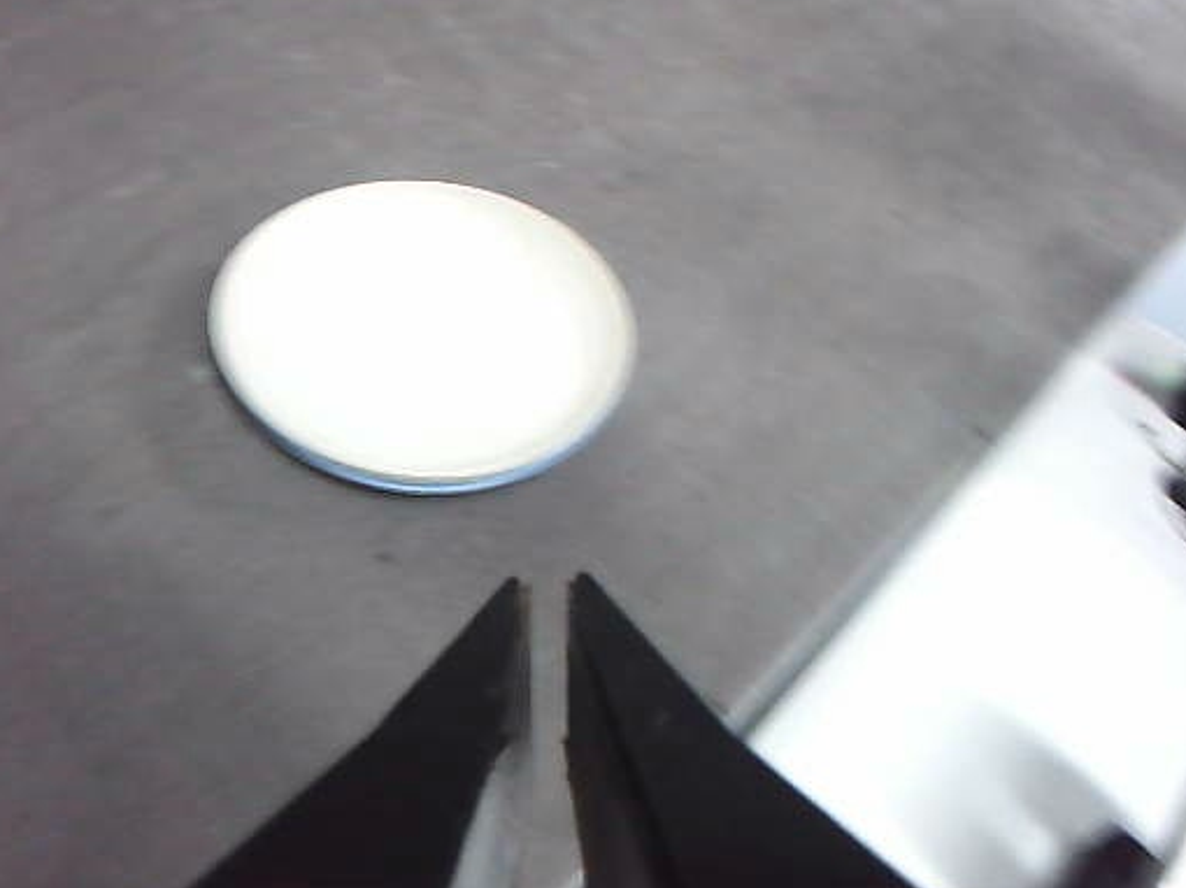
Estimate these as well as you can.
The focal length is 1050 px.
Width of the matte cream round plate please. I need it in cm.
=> about 21.4 centimetres
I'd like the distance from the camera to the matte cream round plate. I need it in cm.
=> about 54.9 centimetres
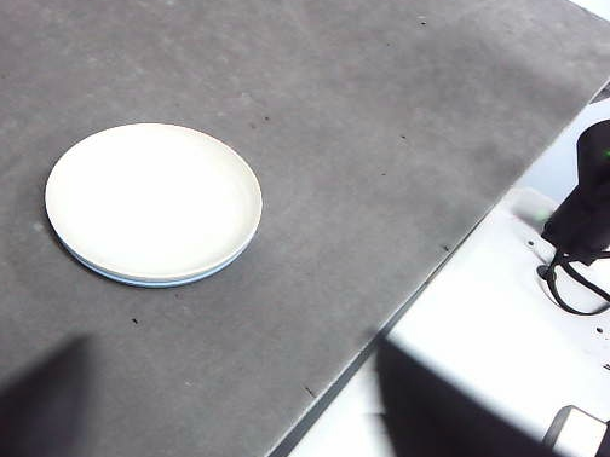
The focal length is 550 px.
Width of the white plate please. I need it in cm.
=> about 20.5 centimetres
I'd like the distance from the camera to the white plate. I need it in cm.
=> about 54.7 centimetres
